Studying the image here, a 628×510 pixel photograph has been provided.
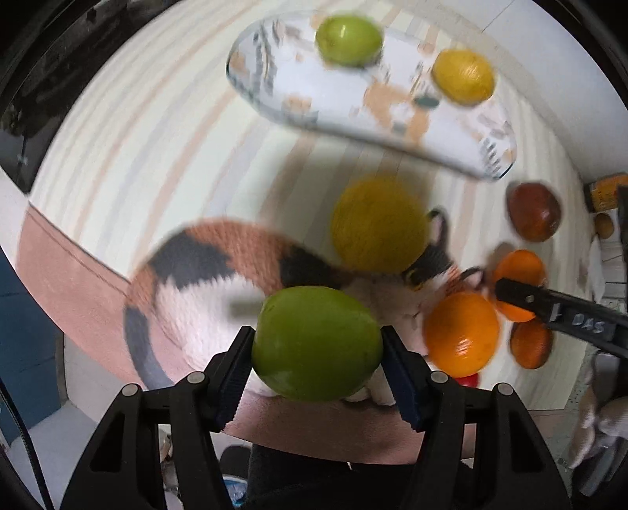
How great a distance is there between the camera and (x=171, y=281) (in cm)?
14.3

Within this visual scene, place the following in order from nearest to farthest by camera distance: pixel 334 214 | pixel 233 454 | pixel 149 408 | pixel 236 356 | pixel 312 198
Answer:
1. pixel 149 408
2. pixel 236 356
3. pixel 334 214
4. pixel 312 198
5. pixel 233 454

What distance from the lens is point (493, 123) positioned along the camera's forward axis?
16.7 centimetres

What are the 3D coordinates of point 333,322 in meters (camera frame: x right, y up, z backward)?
(0.006, -0.020, -0.086)

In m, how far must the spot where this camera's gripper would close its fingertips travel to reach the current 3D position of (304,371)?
0.048

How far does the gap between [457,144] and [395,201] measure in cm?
12.6

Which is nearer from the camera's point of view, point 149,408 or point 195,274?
point 149,408

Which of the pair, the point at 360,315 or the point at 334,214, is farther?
the point at 334,214

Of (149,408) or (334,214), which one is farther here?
(334,214)

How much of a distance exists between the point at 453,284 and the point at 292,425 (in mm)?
168

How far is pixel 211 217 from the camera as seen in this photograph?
0.147 meters

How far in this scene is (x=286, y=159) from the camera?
15.5 cm

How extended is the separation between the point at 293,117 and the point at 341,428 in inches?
8.91

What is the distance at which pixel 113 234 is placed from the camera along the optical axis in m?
0.135

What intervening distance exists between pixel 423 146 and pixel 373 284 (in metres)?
0.115

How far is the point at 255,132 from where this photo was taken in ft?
0.498

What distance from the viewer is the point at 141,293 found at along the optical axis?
13.9cm

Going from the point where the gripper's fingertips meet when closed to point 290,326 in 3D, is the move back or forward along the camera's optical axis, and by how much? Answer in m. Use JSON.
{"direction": "back", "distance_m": 0.046}

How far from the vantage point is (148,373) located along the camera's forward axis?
5.42 inches

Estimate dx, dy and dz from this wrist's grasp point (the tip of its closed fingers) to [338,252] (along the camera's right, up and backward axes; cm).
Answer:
(1.3, 4.3, -0.4)

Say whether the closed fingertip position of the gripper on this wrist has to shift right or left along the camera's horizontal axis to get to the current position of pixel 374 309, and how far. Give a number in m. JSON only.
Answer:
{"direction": "right", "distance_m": 0.041}

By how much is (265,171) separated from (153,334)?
14.1 cm

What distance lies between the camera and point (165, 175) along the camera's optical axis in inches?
5.59

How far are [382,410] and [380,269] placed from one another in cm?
12.1

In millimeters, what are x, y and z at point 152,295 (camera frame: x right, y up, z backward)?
(-115, -20, -140)

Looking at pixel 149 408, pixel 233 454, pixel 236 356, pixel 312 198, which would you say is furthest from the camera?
pixel 233 454

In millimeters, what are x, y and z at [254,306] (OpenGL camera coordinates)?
(-39, -26, -151)
